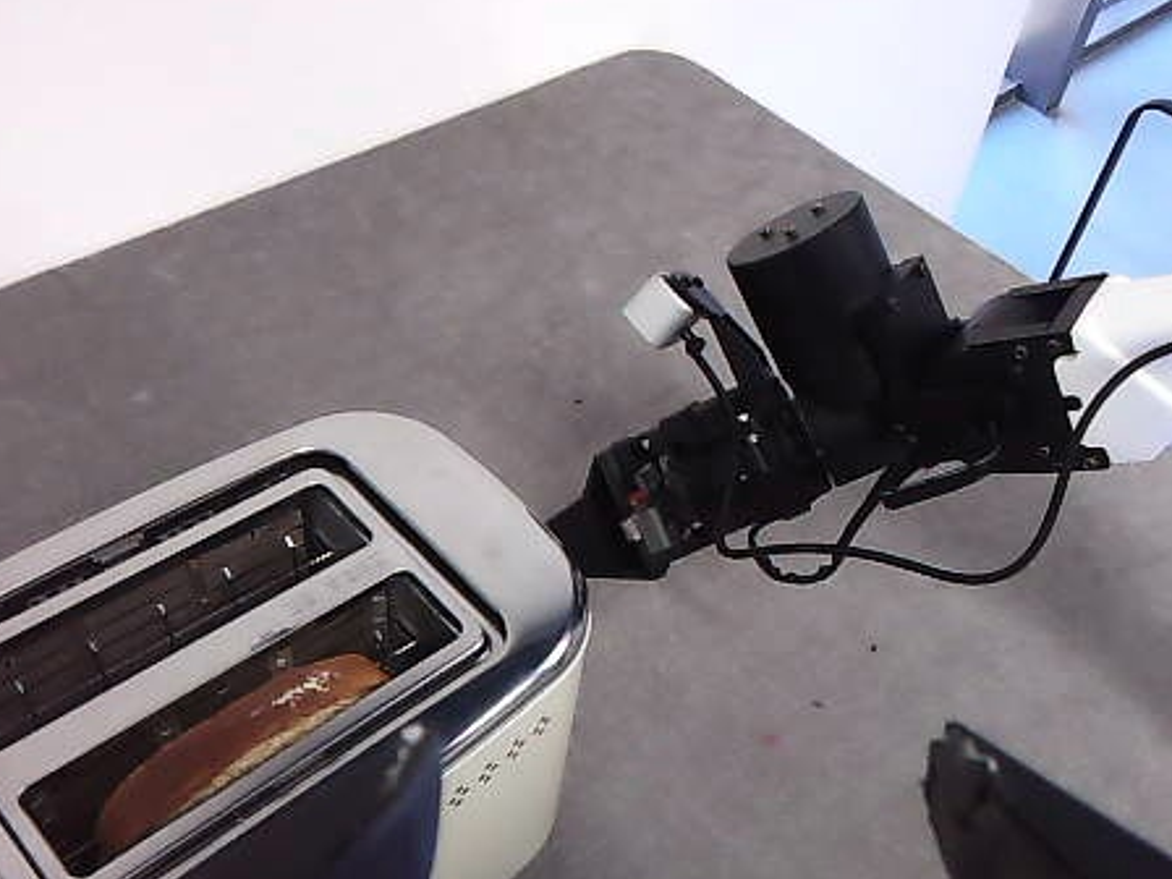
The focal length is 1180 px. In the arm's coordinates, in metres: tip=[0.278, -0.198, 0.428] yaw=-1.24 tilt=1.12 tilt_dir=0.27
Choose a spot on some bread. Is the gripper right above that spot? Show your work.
Bread: at (218, 749)
Spot straight below the gripper: below the image
Offset right in the image ≈ -0.124 m
Offset up in the image ≈ 0.140 m
Image right, in the arm's axes = (cos(yaw), sin(yaw)) = (cos(-1.24), sin(-1.24)) = (0.325, -0.946)
Image up, in the arm's axes = (-sin(yaw), cos(yaw)) = (0.946, 0.325)
Move = offset right × image right + offset up × image up = -0.124 × (0.325, -0.946) + 0.140 × (0.946, 0.325) = (0.092, 0.163) m
Target = tip + move = (0.278, -0.198) + (0.092, 0.163) = (0.370, -0.035) m
Length of the move = √(0.092² + 0.163²) = 0.187 m
Lined up (within 0.02 m)? 0.187 ≥ 0.02, so no
